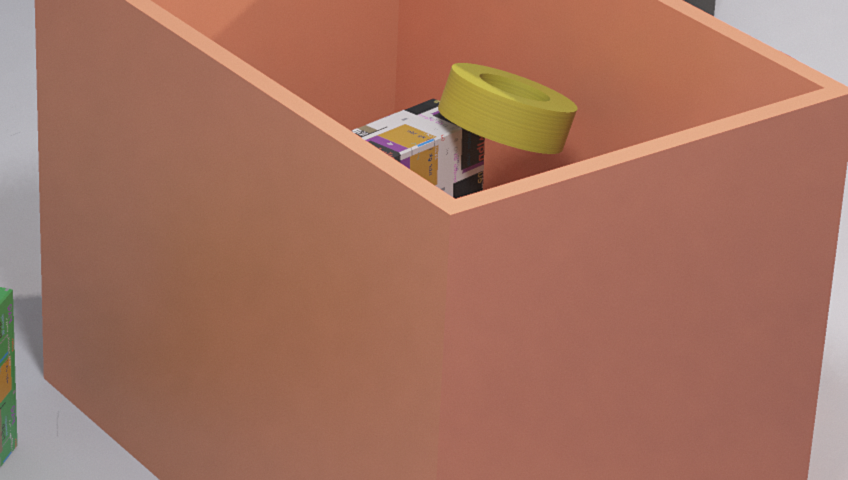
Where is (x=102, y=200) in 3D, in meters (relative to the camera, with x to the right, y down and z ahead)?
(-0.139, -0.017, 1.220)

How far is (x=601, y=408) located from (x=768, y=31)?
65.8cm

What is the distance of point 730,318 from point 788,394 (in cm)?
6.1

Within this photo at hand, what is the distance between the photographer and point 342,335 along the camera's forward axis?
1.084 m

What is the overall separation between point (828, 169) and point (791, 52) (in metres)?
0.573

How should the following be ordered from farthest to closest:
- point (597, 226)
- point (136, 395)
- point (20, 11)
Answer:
point (20, 11) > point (136, 395) > point (597, 226)

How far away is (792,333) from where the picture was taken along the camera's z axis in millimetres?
1148

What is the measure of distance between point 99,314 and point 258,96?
200 millimetres

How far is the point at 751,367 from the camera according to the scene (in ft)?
3.743

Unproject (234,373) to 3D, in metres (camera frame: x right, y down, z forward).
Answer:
(-0.078, 0.055, 1.162)

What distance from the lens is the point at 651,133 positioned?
120.8 centimetres

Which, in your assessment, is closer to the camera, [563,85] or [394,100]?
[563,85]

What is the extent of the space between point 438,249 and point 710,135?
4.91 inches

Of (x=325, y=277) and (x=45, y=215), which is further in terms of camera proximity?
(x=45, y=215)

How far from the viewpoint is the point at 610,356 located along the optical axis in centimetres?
108.6

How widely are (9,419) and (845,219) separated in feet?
1.588

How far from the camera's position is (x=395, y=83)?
136.0 cm

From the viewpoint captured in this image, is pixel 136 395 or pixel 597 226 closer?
pixel 597 226

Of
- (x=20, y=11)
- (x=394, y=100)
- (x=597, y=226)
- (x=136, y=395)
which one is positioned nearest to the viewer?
(x=597, y=226)

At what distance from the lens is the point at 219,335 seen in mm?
1165

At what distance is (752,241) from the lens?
1.109m

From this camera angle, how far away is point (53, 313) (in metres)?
1.289

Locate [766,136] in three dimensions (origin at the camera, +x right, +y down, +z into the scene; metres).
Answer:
(0.132, -0.040, 1.088)
